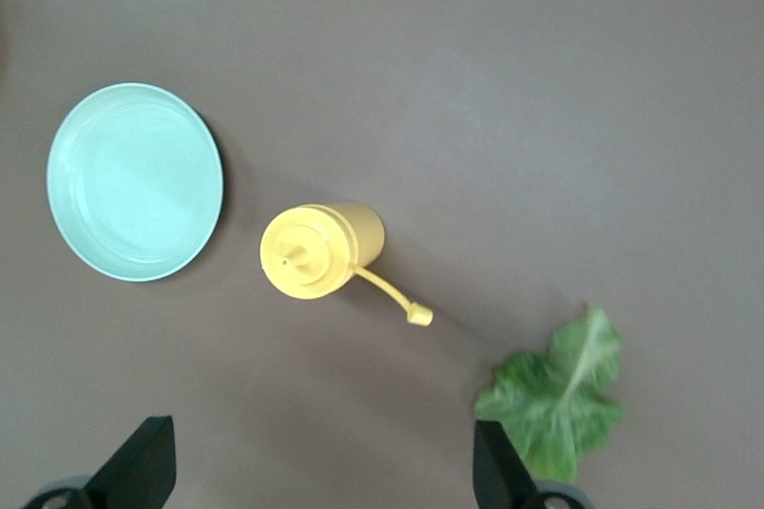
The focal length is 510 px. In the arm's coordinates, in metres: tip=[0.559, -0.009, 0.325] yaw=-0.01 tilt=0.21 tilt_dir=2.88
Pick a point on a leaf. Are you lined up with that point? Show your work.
Leaf: pixel (549, 401)
Where the gripper would land: (420, 287)
Gap right in the image ~ 0.116 m
Gap up in the image ~ -0.099 m
Image right, in the arm's axes = (cos(yaw), sin(yaw)) = (cos(-0.01), sin(-0.01)) = (1.000, -0.010)
Image up, in the arm's axes = (-sin(yaw), cos(yaw)) = (0.010, 1.000)
Move = gap right * image right + gap up * image up = 0.116 * (1.000, -0.010) + (-0.099) * (0.010, 1.000) = (0.115, -0.100) m
Target = tip + move = (0.559, -0.009) + (0.115, -0.100) = (0.674, -0.109) m
Distance to move = sqrt(0.115**2 + (-0.100)**2) = 0.152 m
Lined up (within 0.02 m)? 0.152 >= 0.02, so no
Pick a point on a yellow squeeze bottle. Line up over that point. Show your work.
Yellow squeeze bottle: pixel (314, 245)
Where the gripper would land: (420, 287)
Gap right in the image ~ -0.052 m
Gap up in the image ~ 0.050 m
Image right, in the arm's axes = (cos(yaw), sin(yaw)) = (cos(-0.01), sin(-0.01)) = (1.000, -0.010)
Image up, in the arm's axes = (-sin(yaw), cos(yaw)) = (0.010, 1.000)
Move = gap right * image right + gap up * image up = -0.052 * (1.000, -0.010) + 0.050 * (0.010, 1.000) = (-0.051, 0.051) m
Target = tip + move = (0.559, -0.009) + (-0.051, 0.051) = (0.508, 0.042) m
Distance to move = sqrt((-0.051)**2 + 0.051**2) = 0.072 m
Lined up before the move (within 0.02 m)? 0.072 >= 0.02, so no
